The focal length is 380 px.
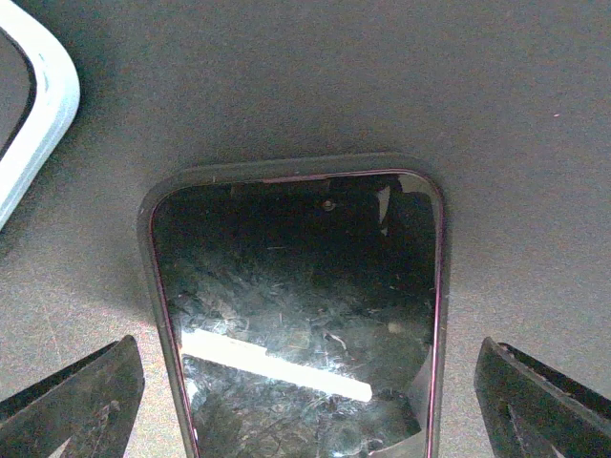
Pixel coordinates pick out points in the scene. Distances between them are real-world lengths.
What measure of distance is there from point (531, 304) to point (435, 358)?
3.6 cm

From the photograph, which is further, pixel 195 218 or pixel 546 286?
pixel 546 286

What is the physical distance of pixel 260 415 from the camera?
107 millimetres

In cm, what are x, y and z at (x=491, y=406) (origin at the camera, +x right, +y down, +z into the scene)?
(4.3, 4.1, 8.7)

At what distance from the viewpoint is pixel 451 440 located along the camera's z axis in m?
0.13

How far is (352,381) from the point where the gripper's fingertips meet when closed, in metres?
0.02

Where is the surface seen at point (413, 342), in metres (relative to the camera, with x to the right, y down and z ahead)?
(0.030, 0.030, 0.103)

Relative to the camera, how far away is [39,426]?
61mm

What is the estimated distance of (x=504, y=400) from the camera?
8.1 cm

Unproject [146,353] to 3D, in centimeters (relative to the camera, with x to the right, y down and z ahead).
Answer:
(-4.7, 3.6, 11.0)

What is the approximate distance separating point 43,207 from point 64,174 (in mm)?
11

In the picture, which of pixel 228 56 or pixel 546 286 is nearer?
pixel 228 56

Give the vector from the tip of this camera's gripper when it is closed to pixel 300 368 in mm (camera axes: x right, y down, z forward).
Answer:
(-2, 4, 7)

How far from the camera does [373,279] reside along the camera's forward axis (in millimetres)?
95

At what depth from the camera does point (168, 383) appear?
4.47 inches

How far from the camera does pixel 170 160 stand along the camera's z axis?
9.3 centimetres

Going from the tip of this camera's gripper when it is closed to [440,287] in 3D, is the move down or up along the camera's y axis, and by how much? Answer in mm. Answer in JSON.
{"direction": "up", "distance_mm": 18}

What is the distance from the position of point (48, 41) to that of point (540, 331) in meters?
0.15

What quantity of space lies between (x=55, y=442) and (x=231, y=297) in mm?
44

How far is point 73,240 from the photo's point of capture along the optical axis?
0.10 m

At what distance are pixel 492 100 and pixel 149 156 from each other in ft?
0.29

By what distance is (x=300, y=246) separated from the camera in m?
0.09

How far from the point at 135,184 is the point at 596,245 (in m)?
0.13

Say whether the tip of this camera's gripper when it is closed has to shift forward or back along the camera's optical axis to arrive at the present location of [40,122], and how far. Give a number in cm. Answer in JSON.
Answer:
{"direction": "back", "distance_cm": 1.7}
